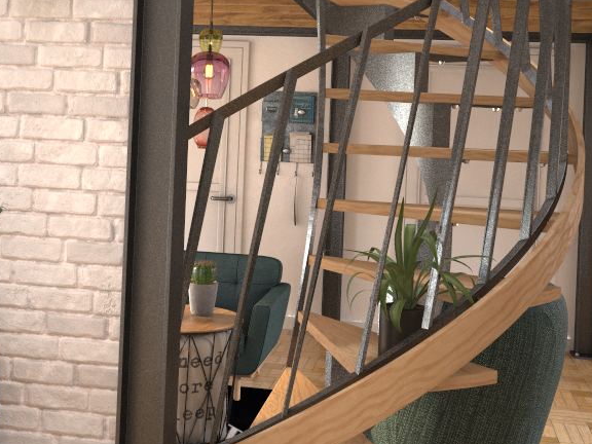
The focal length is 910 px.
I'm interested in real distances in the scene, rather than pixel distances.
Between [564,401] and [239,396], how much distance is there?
2016 millimetres

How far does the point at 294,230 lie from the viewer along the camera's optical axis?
24.2ft

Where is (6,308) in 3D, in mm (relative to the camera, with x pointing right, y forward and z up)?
(-856, 2716, -255)

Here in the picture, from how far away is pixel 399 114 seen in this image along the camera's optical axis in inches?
161

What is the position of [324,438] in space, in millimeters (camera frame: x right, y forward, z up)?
(81, 2750, -628)

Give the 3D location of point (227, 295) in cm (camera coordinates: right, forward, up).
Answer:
(-44, 598, -47)

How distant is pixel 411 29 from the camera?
660 cm

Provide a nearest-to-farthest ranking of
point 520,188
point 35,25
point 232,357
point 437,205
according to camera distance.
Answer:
point 35,25 → point 232,357 → point 437,205 → point 520,188

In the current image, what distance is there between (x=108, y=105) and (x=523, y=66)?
214 centimetres

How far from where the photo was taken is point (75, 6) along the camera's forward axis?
2593 millimetres

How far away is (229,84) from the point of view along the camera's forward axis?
731cm

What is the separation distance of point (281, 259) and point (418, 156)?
12.6ft

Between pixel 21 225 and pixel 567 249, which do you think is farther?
pixel 567 249

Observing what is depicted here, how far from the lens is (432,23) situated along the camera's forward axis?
275 cm

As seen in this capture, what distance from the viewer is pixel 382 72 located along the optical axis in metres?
4.16

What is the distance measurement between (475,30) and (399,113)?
1.25 meters

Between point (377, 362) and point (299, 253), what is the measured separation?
4.59m

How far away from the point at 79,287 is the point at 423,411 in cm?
186

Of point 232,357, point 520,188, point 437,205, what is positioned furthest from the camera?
point 520,188

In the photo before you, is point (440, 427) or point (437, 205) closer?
point (437, 205)

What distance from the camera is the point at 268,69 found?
23.9 ft

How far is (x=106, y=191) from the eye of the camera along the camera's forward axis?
104 inches

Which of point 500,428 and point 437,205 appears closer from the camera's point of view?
point 437,205
